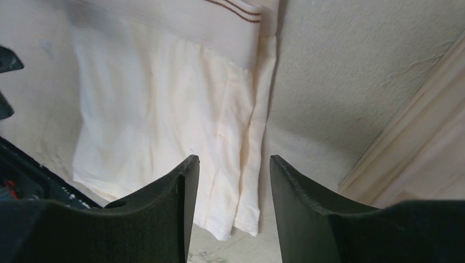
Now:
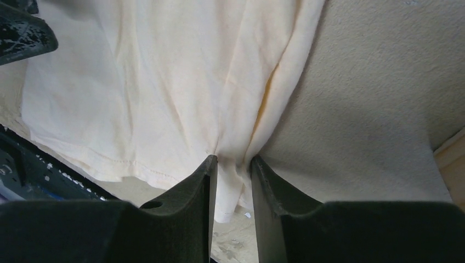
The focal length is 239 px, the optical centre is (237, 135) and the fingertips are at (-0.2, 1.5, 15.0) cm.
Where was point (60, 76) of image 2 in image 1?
[104, 135]
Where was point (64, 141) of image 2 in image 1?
[101, 180]
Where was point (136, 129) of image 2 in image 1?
[155, 169]
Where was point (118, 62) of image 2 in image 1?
[145, 124]
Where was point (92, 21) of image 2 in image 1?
[129, 101]
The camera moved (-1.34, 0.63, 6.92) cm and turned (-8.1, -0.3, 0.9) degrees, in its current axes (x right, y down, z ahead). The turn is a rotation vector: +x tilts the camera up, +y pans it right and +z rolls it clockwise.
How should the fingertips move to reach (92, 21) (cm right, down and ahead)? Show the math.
Same point in image 1: (129, 101)
Lens distortion: small
Corrected for the turn = (129, 101) rotated by (8.1, 0.3, -0.9) degrees = (126, 67)
Shift in y = 67 − 21 = 46 px
Pixels from centre = 67 − 135 = -68 px
Depth = (focal length × move down − pixels from centre × move ahead) / shift = (239 × 0.63 − (-68) × 6.92) / 46 = (150.57 − (-470.56)) / 46 = 621.13 / 46 = 13.5 cm
Right of the camera = (x − centre x) × depth / focal length = (92 − 237) × 13.5 / 239 = -8.2 cm
Down from the camera = (y − centre y) × depth / focal length = (21 − 135) × 13.5 / 239 = -6.4 cm
Offset = (right, down, depth) − fingertips = (-8.2, -6.4, 13.5) − (-0.2, 1.5, 15.0) = (-8.0, -7.9, -1.5) cm
Is that point where the fingertips would close? no
